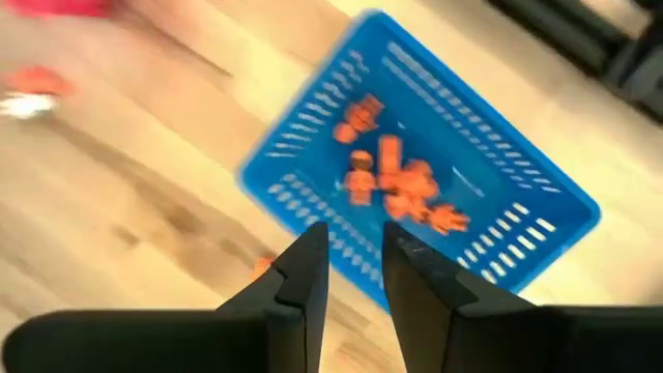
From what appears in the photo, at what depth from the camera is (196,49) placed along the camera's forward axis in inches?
9.13

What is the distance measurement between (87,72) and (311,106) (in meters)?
0.181

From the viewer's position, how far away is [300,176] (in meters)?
0.231

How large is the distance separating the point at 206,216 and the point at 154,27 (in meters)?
0.137

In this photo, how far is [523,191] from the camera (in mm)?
211

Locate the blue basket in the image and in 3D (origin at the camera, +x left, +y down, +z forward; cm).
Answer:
[415, 197], at (-5.4, 0.8, 21.3)

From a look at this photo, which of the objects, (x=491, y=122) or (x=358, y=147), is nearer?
(x=491, y=122)

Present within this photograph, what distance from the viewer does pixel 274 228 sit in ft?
0.810

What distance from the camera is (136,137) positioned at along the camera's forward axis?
0.814ft

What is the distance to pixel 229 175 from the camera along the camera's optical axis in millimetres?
245

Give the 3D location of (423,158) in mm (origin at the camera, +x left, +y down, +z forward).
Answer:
(-61, -18, 222)

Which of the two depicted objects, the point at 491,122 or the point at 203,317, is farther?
the point at 491,122

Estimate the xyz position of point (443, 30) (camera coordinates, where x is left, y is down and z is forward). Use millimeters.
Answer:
(-71, -97, 211)

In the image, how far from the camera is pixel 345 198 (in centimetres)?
23.2

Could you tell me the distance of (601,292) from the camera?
0.732 feet

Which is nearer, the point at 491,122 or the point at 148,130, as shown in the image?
the point at 491,122

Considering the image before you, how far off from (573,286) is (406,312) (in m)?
0.204

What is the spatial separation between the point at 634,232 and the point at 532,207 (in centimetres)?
7.6
